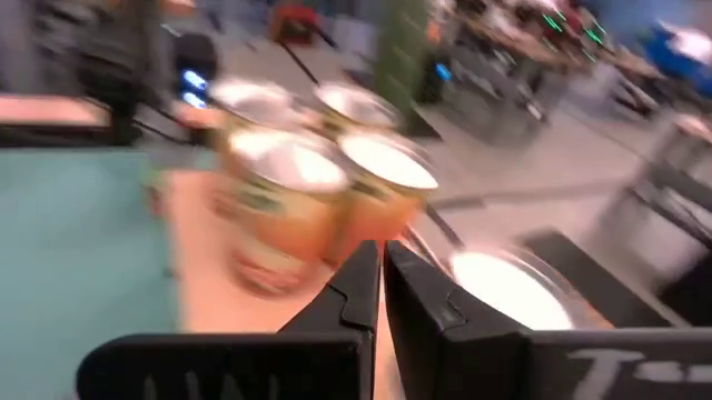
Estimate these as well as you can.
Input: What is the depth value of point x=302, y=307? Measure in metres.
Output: 0.25 metres
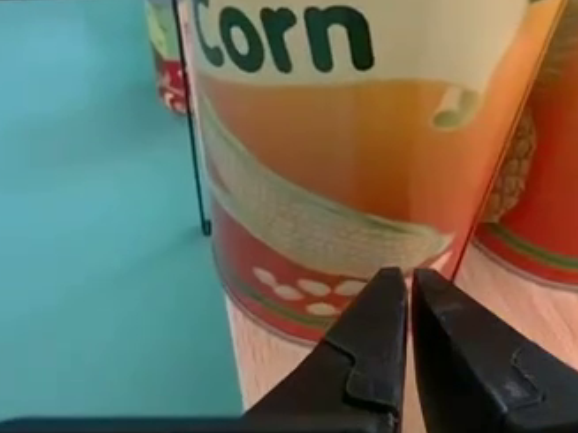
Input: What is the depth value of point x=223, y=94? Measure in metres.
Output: 0.10 metres
